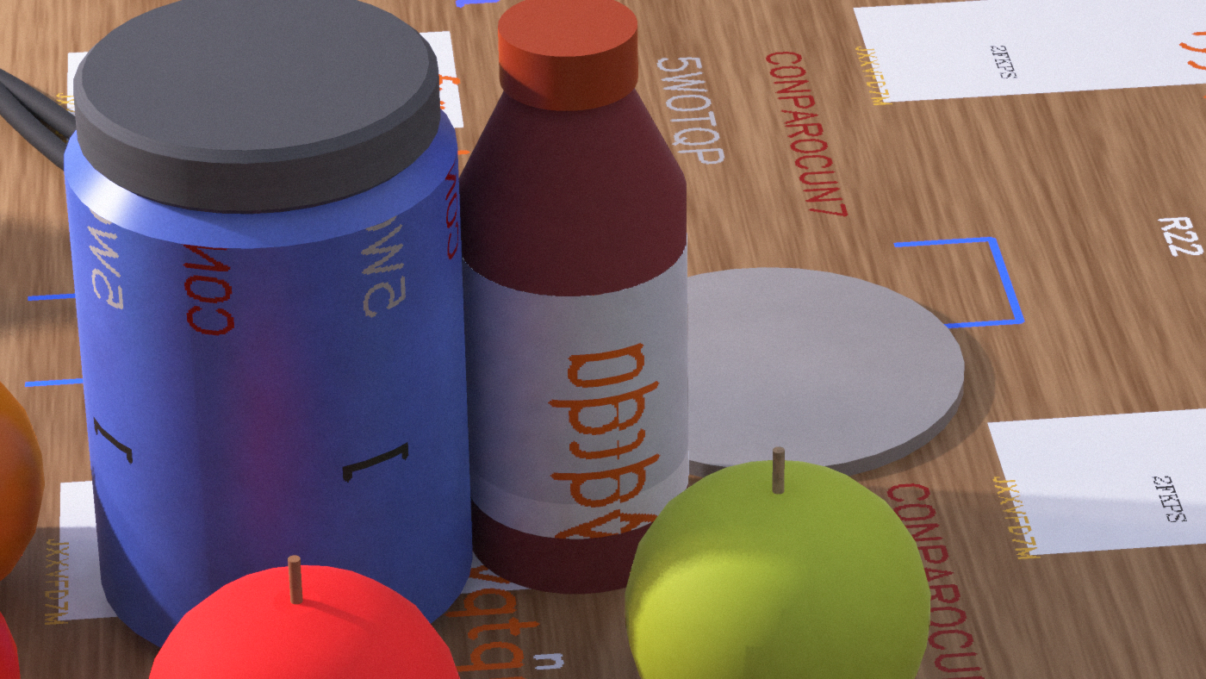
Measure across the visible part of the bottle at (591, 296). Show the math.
Physical span ≈ 4.9 cm
Opposite edges: (463, 298), (686, 295)
Apparent span = √((686 - 463)² + (298 - 295)²) = 223 px
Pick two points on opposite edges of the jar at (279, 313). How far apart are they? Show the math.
Physical span ≈ 8.2 cm
Opposite edges: (78, 332), (462, 297)
Apparent span = √((462 - 78)² + (332 - 297)²) = 386 px
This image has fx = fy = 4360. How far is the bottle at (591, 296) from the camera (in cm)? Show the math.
Distance = focal length × physical span / apparent span = 4360 × 4.9 / 223 = 95.8 cm
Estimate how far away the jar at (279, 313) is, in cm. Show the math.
Distance = focal length × physical span / apparent span = 4360 × 8.2 / 386 = 92.6 cm
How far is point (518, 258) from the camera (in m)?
0.939
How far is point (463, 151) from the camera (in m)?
1.159
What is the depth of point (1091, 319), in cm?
108.0
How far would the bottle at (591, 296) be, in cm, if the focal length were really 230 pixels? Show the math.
Distance = focal length × physical span / apparent span = 230 × 4.9 / 223 = 5.1 cm
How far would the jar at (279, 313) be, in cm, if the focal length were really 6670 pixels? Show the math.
Distance = focal length × physical span / apparent span = 6670 × 8.2 / 386 = 141.7 cm
